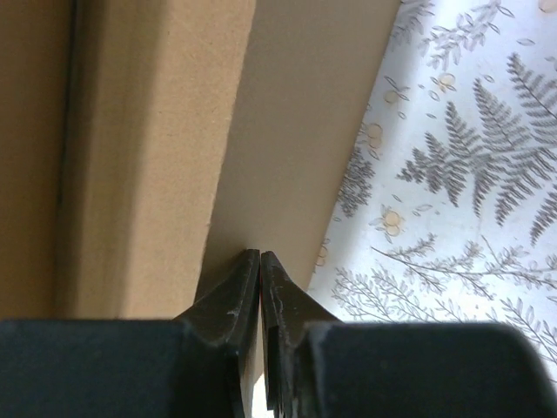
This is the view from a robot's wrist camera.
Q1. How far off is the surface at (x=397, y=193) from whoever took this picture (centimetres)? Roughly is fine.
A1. 25 cm.

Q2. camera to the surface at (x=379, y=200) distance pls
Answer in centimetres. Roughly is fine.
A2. 26 cm.

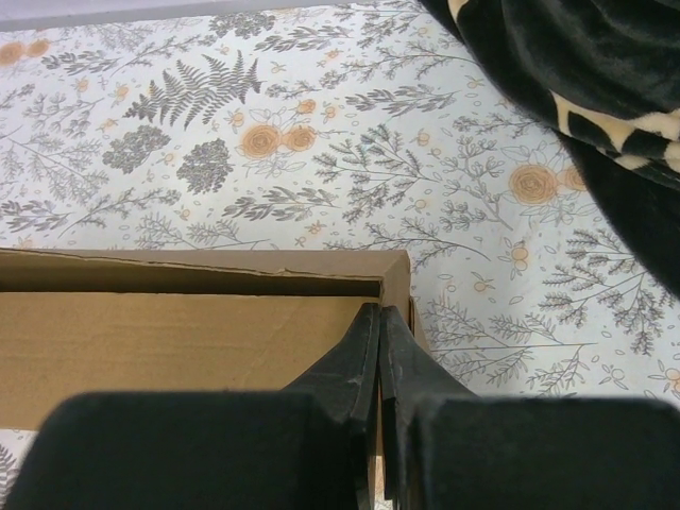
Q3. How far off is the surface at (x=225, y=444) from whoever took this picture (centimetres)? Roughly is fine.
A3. 3 cm.

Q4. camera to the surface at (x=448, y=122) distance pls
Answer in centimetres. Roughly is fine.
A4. 42 cm.

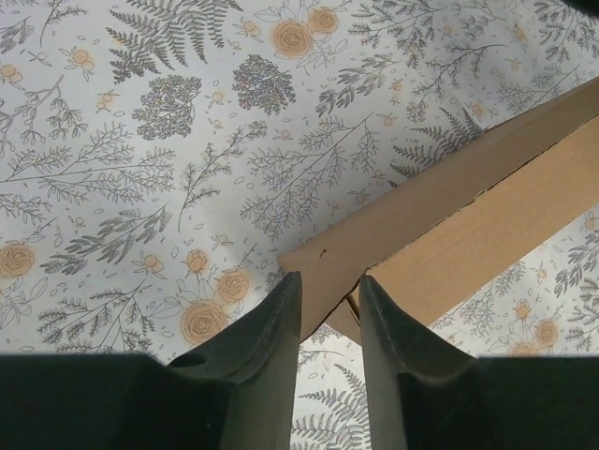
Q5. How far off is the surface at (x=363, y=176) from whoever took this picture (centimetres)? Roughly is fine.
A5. 40 cm.

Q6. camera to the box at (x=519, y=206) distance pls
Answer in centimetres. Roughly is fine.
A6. 21 cm.

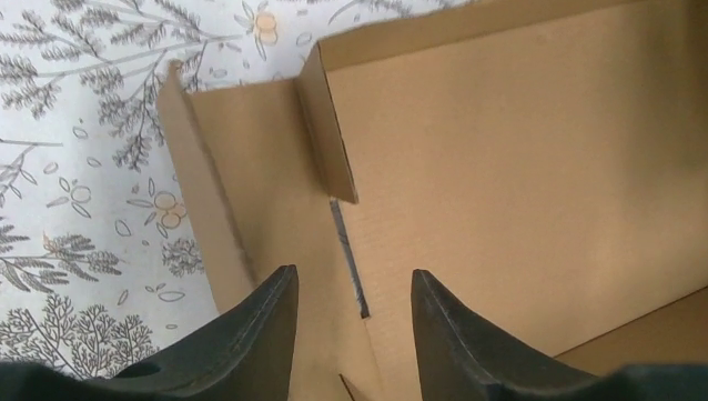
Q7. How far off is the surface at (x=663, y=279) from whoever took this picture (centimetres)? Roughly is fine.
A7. 28 cm.

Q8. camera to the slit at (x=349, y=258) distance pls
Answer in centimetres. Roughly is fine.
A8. 23 cm.

